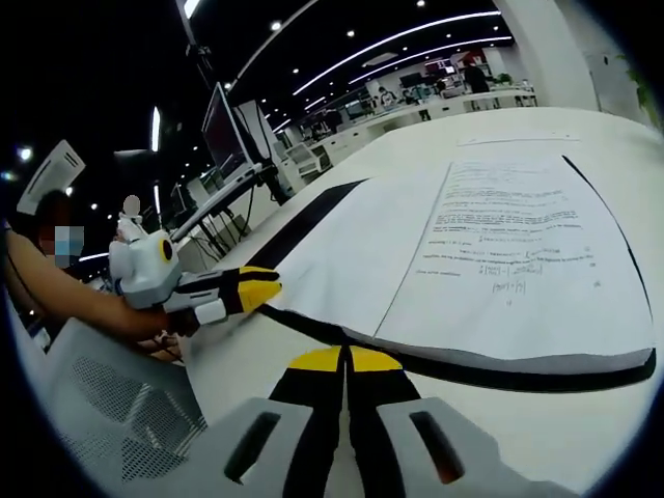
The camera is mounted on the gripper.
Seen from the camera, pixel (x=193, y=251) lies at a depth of 140.2 centimetres.
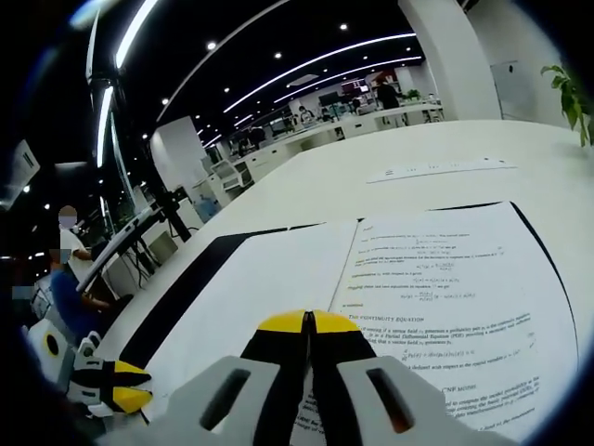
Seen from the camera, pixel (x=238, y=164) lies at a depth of 300.2 centimetres.
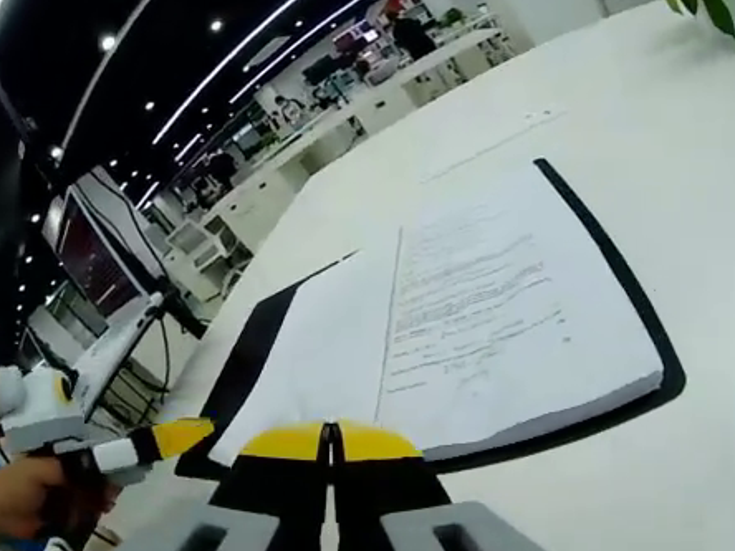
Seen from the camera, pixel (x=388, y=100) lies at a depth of 215.3 centimetres.
